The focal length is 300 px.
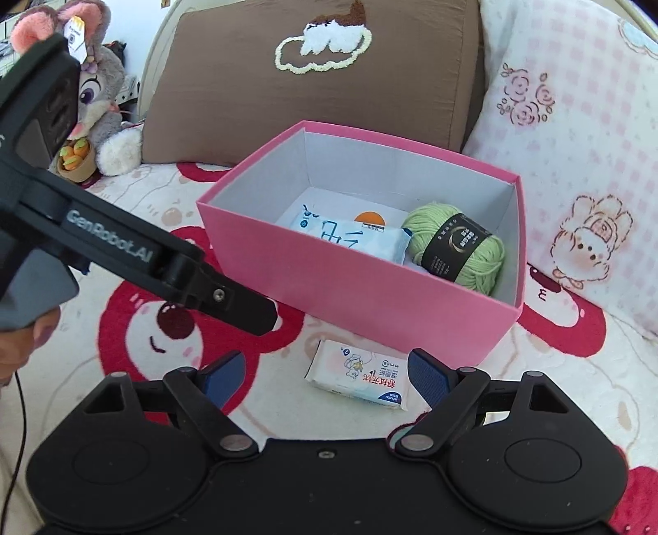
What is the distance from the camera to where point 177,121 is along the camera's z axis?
1.506ft

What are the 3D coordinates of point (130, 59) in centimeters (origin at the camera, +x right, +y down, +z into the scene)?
(-86.7, -100.2, 87.6)

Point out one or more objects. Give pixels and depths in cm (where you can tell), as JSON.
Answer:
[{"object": "small tissue pack", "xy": [360, 380], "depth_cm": 23.7}, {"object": "pink checked pillow", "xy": [575, 123]}, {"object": "brown pillow", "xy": [312, 82], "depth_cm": 33.6}]

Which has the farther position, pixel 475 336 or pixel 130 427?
pixel 475 336

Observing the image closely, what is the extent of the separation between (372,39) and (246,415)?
0.423 meters

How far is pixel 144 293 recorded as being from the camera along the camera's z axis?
312mm

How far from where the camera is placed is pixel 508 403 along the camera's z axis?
0.077 metres

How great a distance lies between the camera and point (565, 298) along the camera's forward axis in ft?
0.969

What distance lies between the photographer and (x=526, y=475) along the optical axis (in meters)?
0.040

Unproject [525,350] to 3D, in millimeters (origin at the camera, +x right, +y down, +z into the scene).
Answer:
(204, 67, 257)

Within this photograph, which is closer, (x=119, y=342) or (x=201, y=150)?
(x=119, y=342)

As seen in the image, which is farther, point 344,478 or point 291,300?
point 291,300

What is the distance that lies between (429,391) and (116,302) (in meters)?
0.347

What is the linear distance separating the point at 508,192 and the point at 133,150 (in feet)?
2.167

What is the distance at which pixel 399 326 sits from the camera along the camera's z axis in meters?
0.241

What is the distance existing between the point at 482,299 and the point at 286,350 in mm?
174

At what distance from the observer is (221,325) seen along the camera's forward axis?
0.952ft

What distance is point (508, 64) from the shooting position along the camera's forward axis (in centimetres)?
23.0
